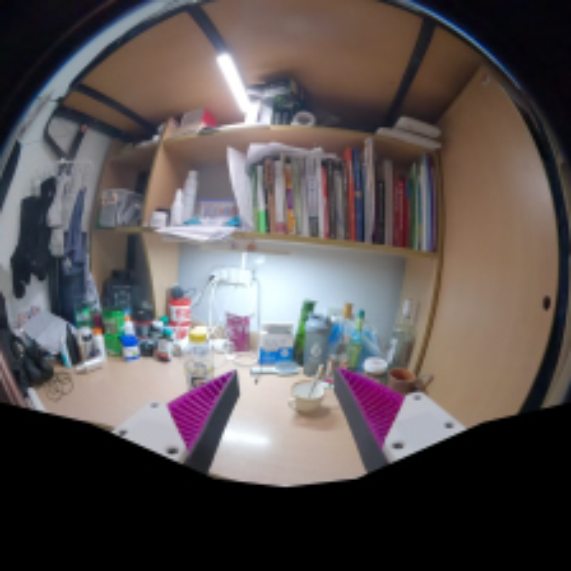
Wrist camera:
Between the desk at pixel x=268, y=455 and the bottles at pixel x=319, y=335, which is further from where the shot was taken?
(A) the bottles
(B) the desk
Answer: (A) the bottles
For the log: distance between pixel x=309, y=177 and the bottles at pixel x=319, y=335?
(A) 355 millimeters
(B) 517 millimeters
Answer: (B) 517 millimeters
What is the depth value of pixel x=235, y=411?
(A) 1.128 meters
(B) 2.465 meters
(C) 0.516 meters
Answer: (C) 0.516 meters
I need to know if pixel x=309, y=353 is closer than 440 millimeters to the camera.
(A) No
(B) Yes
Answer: (A) No
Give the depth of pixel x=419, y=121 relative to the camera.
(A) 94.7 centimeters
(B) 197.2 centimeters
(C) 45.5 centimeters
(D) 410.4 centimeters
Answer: (C) 45.5 centimeters
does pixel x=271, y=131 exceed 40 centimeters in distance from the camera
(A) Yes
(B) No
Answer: (A) Yes
